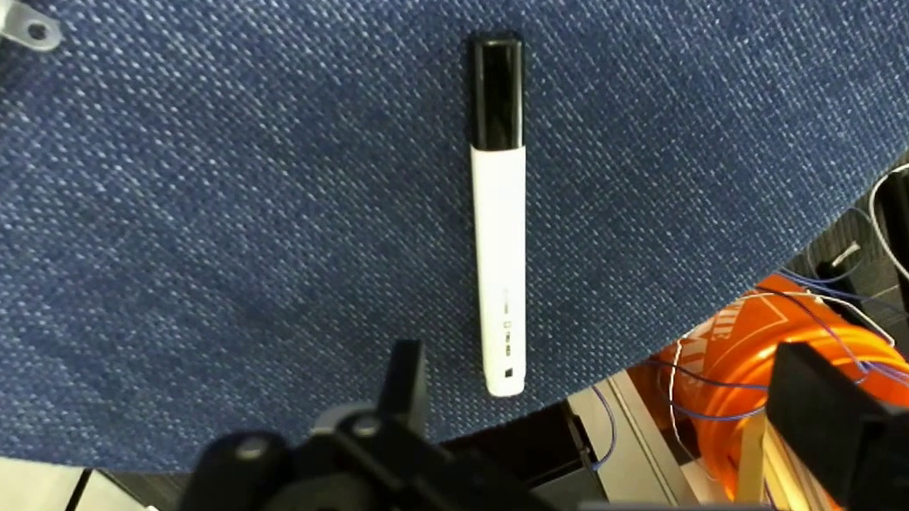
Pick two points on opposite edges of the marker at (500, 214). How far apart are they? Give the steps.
True size ≈ 1.8 cm
Edge pixels: (475, 215), (524, 214)
Size in pixels = √((524 − 475)² + (215 − 214)²) = 49 px
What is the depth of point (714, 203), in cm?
25.3
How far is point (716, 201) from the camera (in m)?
0.253
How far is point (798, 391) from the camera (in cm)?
14.6
